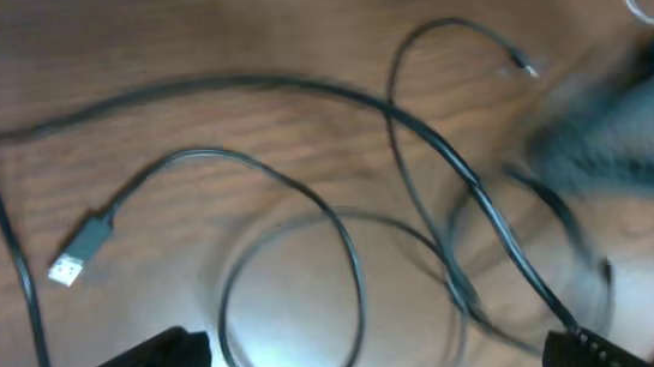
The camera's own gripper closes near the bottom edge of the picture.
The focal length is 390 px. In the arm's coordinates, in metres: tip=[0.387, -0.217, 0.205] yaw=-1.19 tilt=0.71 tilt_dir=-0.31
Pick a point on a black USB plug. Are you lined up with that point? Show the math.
Black USB plug: pixel (95, 230)
Spot straight below the gripper: (235, 275)
Offset right in the image ≈ -0.085 m
Offset up in the image ≈ 0.030 m
Image right, in the arm's axes = (cos(yaw), sin(yaw)) = (cos(-1.19), sin(-1.19)) = (0.372, -0.928)
Image up, in the arm's axes = (-sin(yaw), cos(yaw)) = (0.928, 0.372)
Move = offset right × image right + offset up × image up = -0.085 × (0.372, -0.928) + 0.030 × (0.928, 0.372) = (-0.004, 0.090) m
Target = tip + move = (0.387, -0.217) + (-0.004, 0.090) = (0.383, -0.127) m
Distance to move = √((-0.004)² + 0.090²) = 0.090 m
Lined up (within 0.02 m)? 0.090 ≥ 0.02, so no
